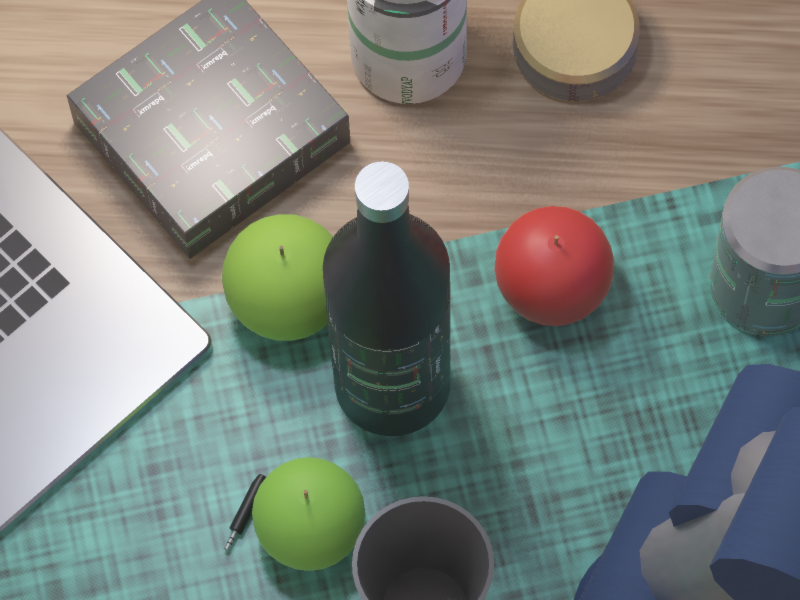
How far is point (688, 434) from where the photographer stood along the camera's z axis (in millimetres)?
1910

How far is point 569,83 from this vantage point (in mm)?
1976

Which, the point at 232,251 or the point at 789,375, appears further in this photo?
the point at 232,251

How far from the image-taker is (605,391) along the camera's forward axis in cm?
192.3

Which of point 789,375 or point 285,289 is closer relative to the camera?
point 789,375

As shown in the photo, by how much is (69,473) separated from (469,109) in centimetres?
36.9

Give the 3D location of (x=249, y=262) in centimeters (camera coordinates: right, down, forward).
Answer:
(-9.6, -2.4, 188.5)

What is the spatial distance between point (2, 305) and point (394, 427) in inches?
10.73

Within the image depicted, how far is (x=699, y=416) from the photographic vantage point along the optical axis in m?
1.915

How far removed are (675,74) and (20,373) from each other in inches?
19.19

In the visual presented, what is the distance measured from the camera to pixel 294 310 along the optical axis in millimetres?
1883

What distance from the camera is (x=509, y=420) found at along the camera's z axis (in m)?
1.916

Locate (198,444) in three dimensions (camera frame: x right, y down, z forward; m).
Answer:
(-0.131, 0.094, 1.913)

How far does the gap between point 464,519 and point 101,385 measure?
275mm

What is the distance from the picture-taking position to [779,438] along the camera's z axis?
155.5cm

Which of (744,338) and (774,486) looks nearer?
(774,486)

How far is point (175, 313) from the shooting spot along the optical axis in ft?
6.354
